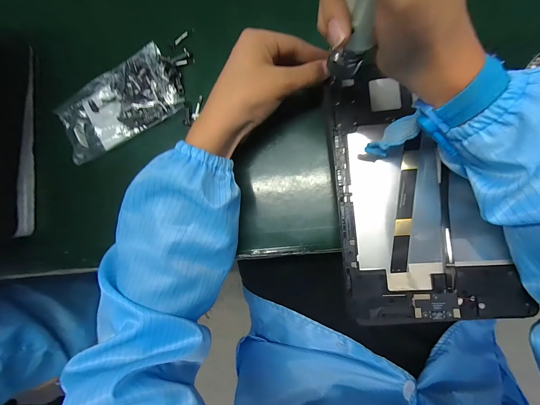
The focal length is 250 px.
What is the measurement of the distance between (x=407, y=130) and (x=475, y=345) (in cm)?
37.8

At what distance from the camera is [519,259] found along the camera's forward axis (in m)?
0.204

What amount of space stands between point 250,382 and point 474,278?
350mm

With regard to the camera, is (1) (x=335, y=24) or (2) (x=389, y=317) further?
(2) (x=389, y=317)

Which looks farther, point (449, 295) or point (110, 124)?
point (110, 124)

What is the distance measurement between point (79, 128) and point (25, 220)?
5.10 inches

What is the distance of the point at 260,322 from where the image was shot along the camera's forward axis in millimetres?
447

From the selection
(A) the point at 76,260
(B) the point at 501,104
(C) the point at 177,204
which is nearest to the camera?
(B) the point at 501,104

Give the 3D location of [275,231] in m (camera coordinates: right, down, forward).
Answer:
(0.006, 0.032, 0.274)

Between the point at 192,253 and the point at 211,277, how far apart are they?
1.45 inches

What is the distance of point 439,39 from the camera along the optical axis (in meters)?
0.135

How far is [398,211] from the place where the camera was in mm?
234

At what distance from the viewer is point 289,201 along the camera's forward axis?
10.72 inches

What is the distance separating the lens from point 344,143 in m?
0.243

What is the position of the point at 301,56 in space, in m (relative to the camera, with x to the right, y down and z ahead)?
(0.030, -0.139, 0.237)

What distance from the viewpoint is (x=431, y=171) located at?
244mm

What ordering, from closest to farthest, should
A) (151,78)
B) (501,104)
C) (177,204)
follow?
(501,104)
(177,204)
(151,78)

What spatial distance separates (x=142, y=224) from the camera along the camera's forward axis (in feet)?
0.736

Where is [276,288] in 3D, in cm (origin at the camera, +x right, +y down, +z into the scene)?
(1.2, 16.0, 46.1)

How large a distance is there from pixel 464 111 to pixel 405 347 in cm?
33.6

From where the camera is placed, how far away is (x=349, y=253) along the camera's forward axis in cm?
23.7

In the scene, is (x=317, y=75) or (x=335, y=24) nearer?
(x=335, y=24)

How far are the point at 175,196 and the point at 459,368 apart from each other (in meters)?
0.402
